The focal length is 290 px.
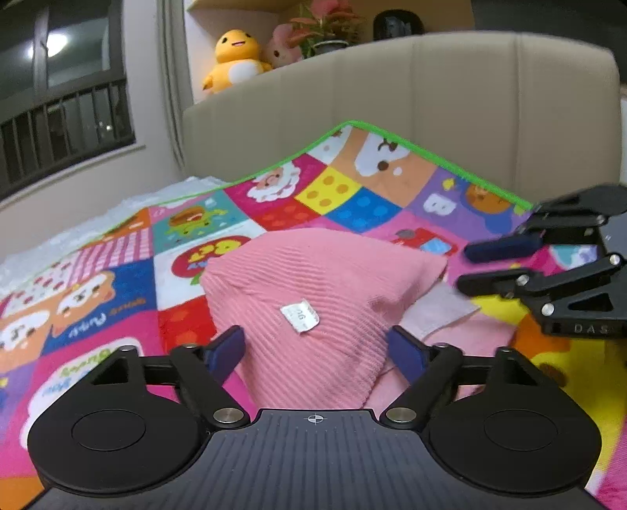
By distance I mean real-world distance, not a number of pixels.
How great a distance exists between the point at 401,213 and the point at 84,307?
505mm

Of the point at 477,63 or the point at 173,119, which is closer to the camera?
the point at 477,63

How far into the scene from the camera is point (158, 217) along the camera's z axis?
63.7 centimetres

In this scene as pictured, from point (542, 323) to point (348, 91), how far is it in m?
0.57

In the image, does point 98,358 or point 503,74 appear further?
point 503,74

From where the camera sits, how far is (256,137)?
79.8 cm

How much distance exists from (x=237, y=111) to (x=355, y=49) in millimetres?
471

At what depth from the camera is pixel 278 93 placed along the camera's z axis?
0.68 meters

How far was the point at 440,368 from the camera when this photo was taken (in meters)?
0.08

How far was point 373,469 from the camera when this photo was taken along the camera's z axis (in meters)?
0.05

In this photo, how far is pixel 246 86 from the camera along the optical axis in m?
0.77

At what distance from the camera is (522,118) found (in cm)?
33.0

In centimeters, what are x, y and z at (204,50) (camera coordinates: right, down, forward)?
(-52.8, -99.4, 105.8)

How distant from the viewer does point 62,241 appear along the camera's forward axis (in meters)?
0.68

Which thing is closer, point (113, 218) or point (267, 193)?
point (267, 193)

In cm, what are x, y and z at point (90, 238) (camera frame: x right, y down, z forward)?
(-60.9, -6.1, 62.5)

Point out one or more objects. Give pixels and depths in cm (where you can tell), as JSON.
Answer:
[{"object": "yellow duck toy", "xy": [231, 59], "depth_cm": 104.0}, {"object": "small white label", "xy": [299, 316], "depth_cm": 15.8}, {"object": "white cover", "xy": [58, 243]}, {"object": "potted plant", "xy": [325, 28], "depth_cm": 65.4}, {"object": "colourful play mat", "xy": [117, 283], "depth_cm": 37.9}, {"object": "beige padded headboard", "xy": [431, 98], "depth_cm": 42.7}]

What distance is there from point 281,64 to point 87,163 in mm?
1396
